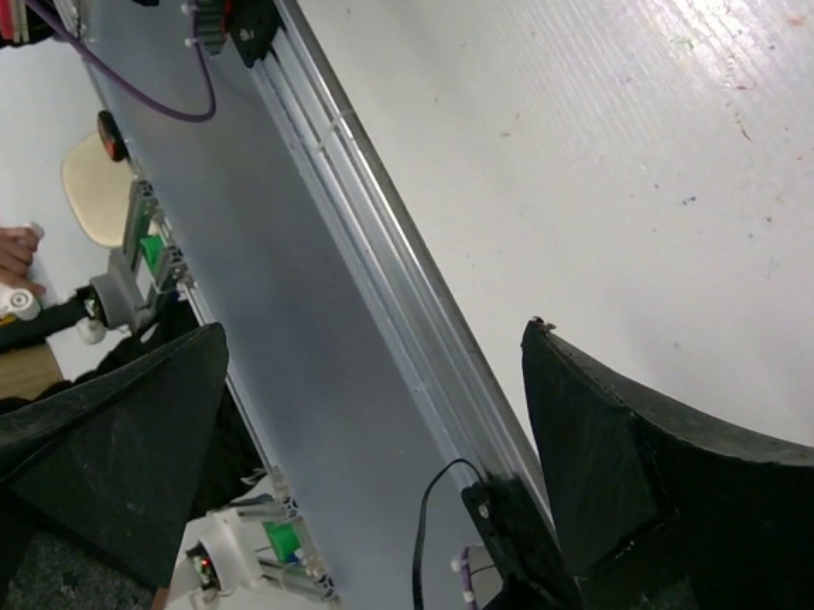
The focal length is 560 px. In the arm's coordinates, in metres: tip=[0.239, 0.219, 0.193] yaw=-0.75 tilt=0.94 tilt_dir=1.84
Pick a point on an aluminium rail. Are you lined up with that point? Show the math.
Aluminium rail: at (396, 312)
Spot straight below the gripper: (683, 200)
Error right in the image ~ -0.203 m
Error up in the image ~ -0.146 m
Image right, in the arm's axes = (cos(yaw), sin(yaw)) = (cos(-0.75), sin(-0.75)) = (0.732, -0.682)
Image up, in the arm's axes = (-sin(yaw), cos(yaw)) = (0.682, 0.732)
Move = error right * image right + error up * image up = -0.203 * (0.732, -0.682) + (-0.146) * (0.682, 0.732) = (-0.248, 0.032) m
Target = tip + move = (0.239, 0.219) + (-0.248, 0.032) = (-0.009, 0.251) m
Length of the move = sqrt((-0.248)**2 + 0.032**2) = 0.250 m
Lined up (within 0.02 m)? 0.250 >= 0.02, so no
